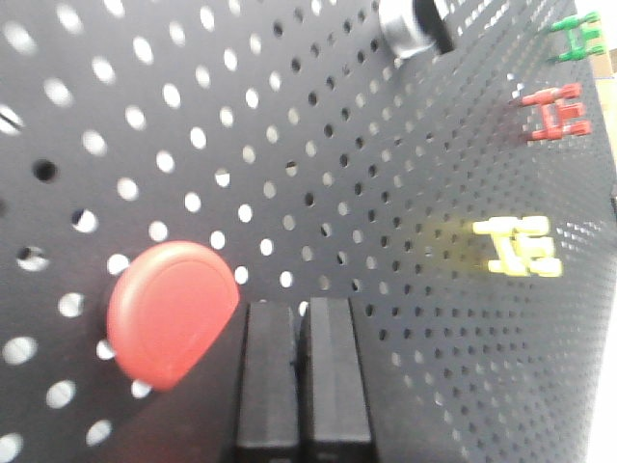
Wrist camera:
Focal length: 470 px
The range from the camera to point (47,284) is 12.7 cm.
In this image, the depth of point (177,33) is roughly 15.9 cm.
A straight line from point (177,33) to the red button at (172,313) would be 9.1 cm long.
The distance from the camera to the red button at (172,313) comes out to 13.5 cm.
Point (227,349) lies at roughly 9.0 cm from the camera.
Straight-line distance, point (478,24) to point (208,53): 25.9 cm.
